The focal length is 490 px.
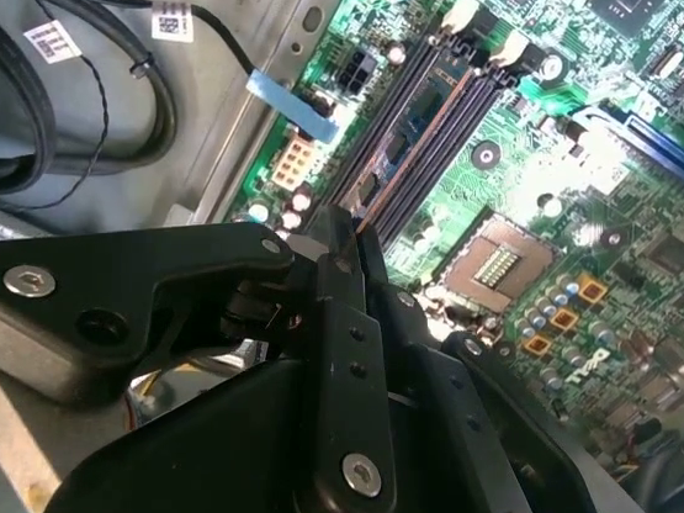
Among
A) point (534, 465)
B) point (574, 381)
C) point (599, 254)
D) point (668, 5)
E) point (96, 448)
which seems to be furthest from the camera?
point (574, 381)

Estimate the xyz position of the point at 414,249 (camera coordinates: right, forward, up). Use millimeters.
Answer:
(32, 218, 3)

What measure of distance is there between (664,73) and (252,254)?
0.174 m

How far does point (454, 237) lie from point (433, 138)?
48 millimetres

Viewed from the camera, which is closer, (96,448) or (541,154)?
(96,448)

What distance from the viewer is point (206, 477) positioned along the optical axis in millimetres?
61

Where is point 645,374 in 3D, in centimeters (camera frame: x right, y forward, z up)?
(15.9, 25.8, -6.2)

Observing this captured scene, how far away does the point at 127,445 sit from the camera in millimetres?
60

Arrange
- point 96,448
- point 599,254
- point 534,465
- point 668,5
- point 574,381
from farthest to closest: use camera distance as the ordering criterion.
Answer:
point 574,381
point 599,254
point 668,5
point 534,465
point 96,448

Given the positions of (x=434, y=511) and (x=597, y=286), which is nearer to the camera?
(x=434, y=511)

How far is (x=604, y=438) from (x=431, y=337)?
0.689ft

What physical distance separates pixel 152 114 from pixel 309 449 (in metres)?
0.174

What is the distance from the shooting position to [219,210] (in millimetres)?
213

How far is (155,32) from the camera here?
15.8 cm

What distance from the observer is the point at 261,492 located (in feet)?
0.206

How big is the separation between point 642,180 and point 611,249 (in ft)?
0.109

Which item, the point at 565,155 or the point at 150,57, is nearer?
the point at 150,57

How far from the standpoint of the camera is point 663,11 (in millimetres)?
174

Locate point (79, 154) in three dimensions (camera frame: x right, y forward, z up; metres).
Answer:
(-0.106, 0.192, 0.041)

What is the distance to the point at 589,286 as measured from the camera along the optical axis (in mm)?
226

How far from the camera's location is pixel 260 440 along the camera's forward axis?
0.070 metres

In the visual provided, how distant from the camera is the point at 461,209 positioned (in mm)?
209

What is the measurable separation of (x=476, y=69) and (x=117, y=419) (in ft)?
0.528
